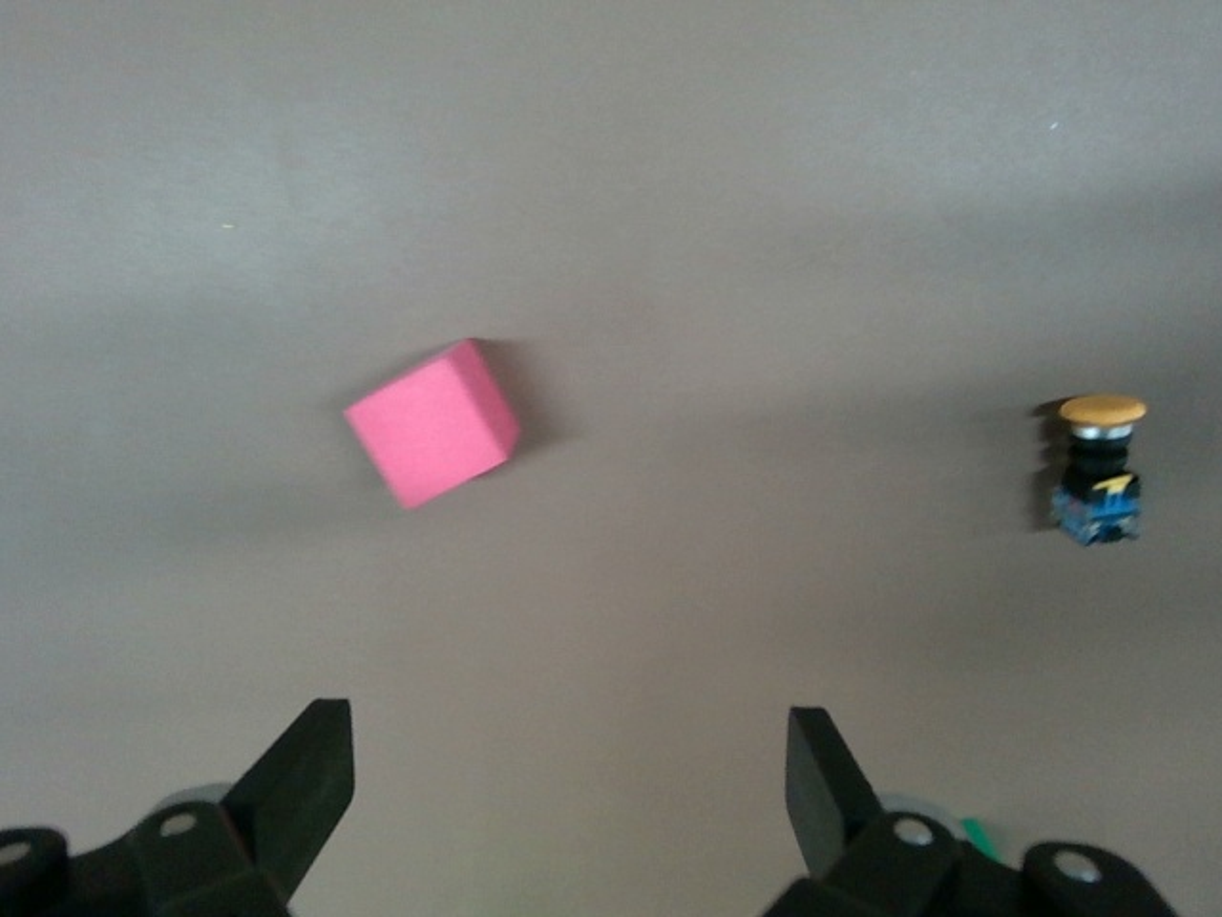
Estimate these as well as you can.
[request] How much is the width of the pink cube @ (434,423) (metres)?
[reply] about 0.078 metres
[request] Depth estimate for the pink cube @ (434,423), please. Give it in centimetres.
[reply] about 36.3 centimetres
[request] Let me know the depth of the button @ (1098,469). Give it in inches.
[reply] about 15.8 inches
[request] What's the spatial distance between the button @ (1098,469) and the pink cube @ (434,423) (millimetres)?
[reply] about 355 millimetres
